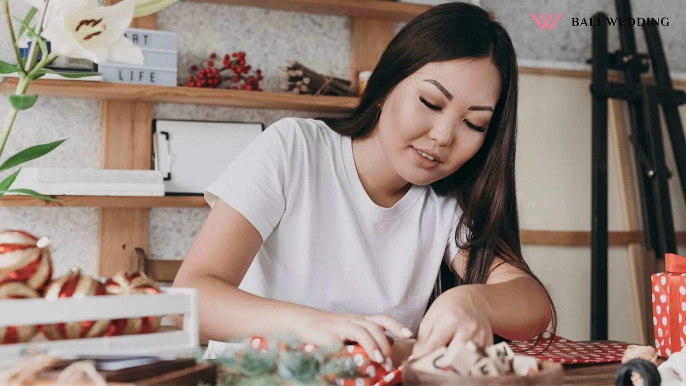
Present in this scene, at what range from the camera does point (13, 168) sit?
6.70 ft

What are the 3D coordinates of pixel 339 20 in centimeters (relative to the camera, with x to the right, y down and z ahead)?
(-1, -71, 250)

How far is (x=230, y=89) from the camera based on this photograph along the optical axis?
214 centimetres

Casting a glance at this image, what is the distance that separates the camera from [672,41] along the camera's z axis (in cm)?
298

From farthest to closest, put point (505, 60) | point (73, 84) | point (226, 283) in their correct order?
point (73, 84), point (505, 60), point (226, 283)

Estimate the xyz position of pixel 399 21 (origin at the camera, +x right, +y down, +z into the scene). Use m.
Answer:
(0.23, -0.71, 2.52)

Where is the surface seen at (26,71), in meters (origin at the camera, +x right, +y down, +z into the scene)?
(-0.27, -0.10, 0.52)

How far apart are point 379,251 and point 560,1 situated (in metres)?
2.11

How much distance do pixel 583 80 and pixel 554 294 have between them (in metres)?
0.98

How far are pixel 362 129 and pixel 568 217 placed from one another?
5.60 feet

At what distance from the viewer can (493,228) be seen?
1.18 metres

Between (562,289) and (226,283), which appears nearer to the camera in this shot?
(226,283)

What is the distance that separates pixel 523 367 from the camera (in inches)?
18.2

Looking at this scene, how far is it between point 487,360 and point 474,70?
69cm

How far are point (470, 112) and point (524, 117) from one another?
1736 millimetres

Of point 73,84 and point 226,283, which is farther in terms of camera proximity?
point 73,84

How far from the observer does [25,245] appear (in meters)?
0.45

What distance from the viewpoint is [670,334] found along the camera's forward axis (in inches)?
35.9

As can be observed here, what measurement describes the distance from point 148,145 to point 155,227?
1.00ft

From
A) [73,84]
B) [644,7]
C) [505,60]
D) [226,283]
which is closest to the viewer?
[226,283]

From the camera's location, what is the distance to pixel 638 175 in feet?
8.57

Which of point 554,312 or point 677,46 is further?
point 677,46

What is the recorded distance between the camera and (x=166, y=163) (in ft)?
7.14
